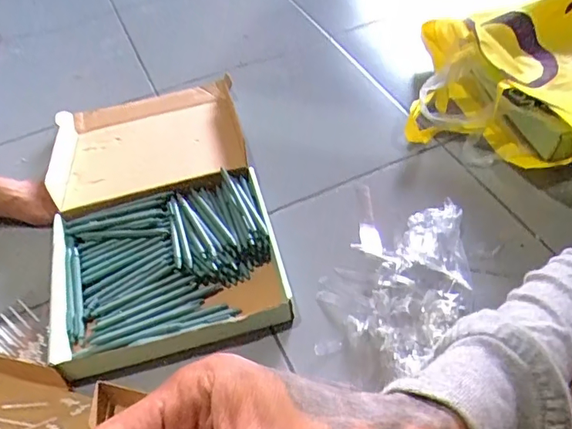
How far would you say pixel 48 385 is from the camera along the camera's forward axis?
2.004ft

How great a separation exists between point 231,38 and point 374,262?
45.3 cm

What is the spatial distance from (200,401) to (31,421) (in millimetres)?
537

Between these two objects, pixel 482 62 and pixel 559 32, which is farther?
pixel 559 32

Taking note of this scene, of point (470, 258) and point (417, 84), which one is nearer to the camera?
point (470, 258)

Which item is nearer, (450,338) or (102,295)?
(450,338)

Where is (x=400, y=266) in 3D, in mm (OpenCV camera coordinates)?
(149, 68, 646)

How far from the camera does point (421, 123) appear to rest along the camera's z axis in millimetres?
753

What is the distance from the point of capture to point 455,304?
0.619m

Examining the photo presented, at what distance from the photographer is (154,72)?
1.050 meters

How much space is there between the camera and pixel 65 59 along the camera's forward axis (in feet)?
3.499

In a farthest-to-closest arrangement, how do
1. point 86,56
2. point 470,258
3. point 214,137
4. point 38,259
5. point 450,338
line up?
point 86,56
point 214,137
point 38,259
point 470,258
point 450,338

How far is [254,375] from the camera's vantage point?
168 millimetres

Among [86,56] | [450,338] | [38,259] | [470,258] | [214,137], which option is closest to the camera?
[450,338]

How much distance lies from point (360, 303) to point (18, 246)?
513 millimetres

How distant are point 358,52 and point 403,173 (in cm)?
20.1

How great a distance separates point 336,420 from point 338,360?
18.50 inches

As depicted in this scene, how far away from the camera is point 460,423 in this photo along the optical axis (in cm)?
16.5

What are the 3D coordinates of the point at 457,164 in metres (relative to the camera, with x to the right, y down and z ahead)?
(0.244, -0.071, 0.705)

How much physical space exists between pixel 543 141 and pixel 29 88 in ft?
3.341

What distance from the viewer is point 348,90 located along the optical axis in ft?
2.662

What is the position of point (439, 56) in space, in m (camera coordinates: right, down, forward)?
(0.193, -0.198, 0.621)

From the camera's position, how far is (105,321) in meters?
0.653
